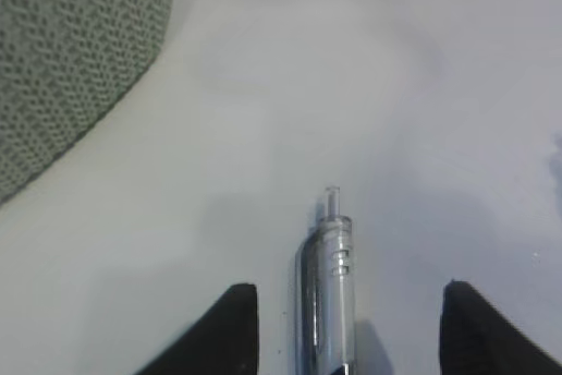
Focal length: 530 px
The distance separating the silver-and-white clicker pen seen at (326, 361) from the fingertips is 2.7 centimetres.
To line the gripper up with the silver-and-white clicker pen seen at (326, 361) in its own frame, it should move 0.6 centimetres left and 2.3 centimetres down.
